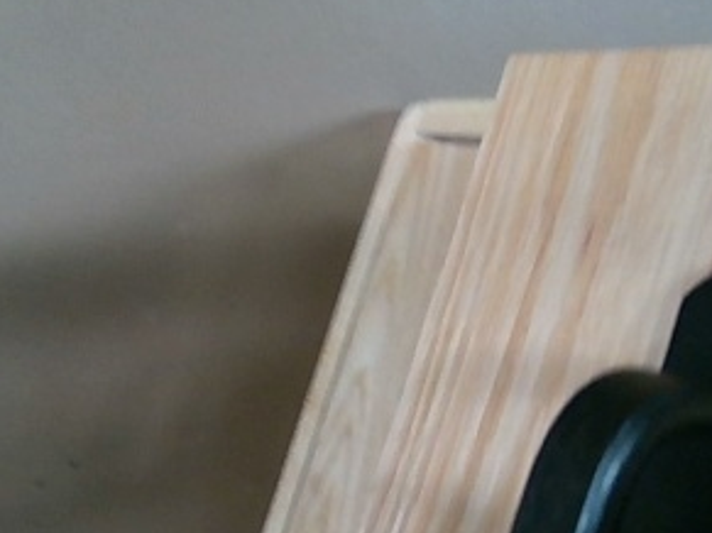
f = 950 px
How big is the depth gap between point 59,331 and point 566,301?
[A] 14.1 centimeters
[B] 28.2 centimeters
Answer: A
What's the range from the camera to point 436,319?
[A] 39.7 centimeters
[B] 21.5 centimeters
Answer: B
Find the depth of point 177,265.
[A] 51.9 centimeters
[B] 112.3 centimeters
[C] 35.3 centimeters
[D] 76.3 centimeters
Answer: C
Calculate the distance from point 436,319 to point 1,284.
[A] 17.5 centimeters
[B] 9.5 centimeters
Answer: A
What distance separates point 231,174 from the camera?
[A] 35.8 centimeters
[B] 67.1 centimeters
[C] 10.2 centimeters
[D] 19.1 centimeters
Answer: A
Point 1,284 is how far from the camera?
[A] 62.3 centimeters
[B] 32.0 centimeters
Answer: B
Is point 241,382 less than 76 centimeters from the camera?
[A] No
[B] Yes
Answer: B
